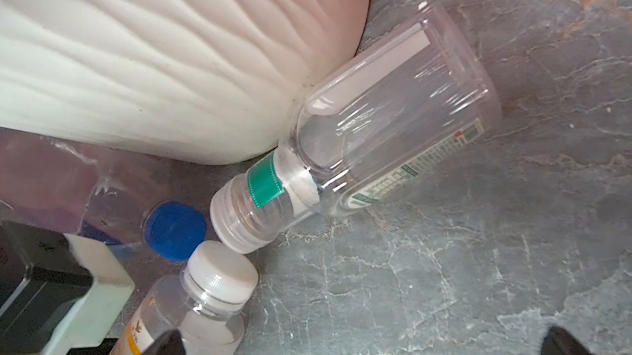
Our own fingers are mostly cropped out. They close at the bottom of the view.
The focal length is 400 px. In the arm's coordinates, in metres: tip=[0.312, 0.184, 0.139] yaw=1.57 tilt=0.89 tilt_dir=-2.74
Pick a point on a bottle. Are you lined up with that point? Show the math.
Bottle: at (409, 102)
Going straight down, the gripper lands at: (459, 308)
Offset right in the picture ≈ -0.005 m
Offset up in the picture ≈ 0.086 m
Picture right, in the arm's axes = (cos(yaw), sin(yaw)) = (cos(1.57), sin(1.57)) = (0.001, 1.000)
Picture up, in the arm's axes = (-sin(yaw), cos(yaw)) = (-1.000, 0.001)
Move = offset right × picture right + offset up × picture up = -0.005 × (0.001, 1.000) + 0.086 × (-1.000, 0.001) = (-0.086, -0.005) m
Goal = tip + move = (0.312, 0.184) + (-0.086, -0.005) = (0.226, 0.179) m
Distance to move = √((-0.086)² + (-0.005)²) = 0.086 m
Lined up (within 0.02 m)? 0.086 ≥ 0.02, so no
